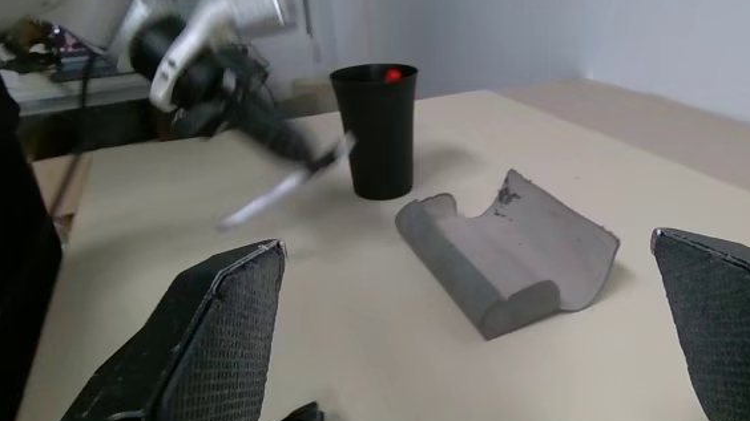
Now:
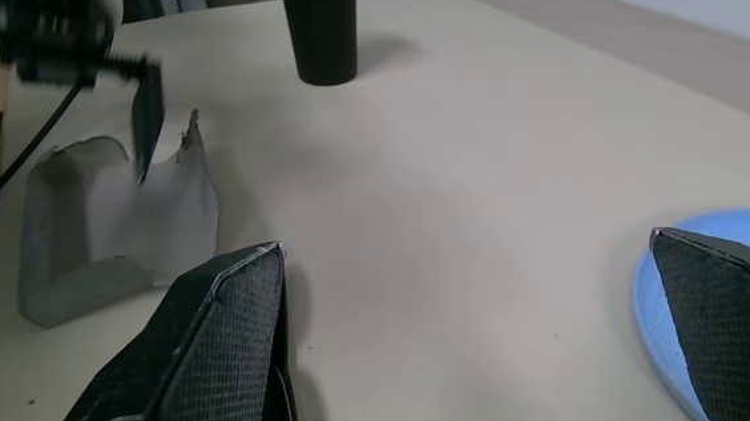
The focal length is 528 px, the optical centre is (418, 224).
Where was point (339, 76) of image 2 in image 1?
[395, 190]
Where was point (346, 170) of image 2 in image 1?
[398, 296]
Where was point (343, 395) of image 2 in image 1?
out of view
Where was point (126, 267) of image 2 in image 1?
hidden
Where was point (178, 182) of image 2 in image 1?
hidden
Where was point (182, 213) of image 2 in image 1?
hidden
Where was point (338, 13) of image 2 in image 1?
[395, 130]
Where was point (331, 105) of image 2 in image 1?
[386, 221]
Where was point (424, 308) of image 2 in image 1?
out of view
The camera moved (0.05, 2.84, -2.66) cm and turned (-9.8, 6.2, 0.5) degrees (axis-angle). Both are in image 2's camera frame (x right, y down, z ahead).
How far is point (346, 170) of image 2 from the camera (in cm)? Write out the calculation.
Same point in image 1: (398, 296)
Lens distortion: small
Without the rotation = (398, 296) rotated by (9.8, -6.2, -0.5) degrees = (341, 206)
Shift in y = 206 - 170 = 36 px
Pixels from centre = 206 - 224 = -18 px
Depth = (focal length × move down - pixels from centre × move ahead) / shift = (528 × 2.84 - (-18) × (-2.66)) / 36 = (1499.52 - 47.88) / 36 = 1451.64 / 36 = 40.3 cm
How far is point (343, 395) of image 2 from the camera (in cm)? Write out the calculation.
Same point in image 1: out of view, so can't triangulate
Depth by eye ≈ 24.4 cm
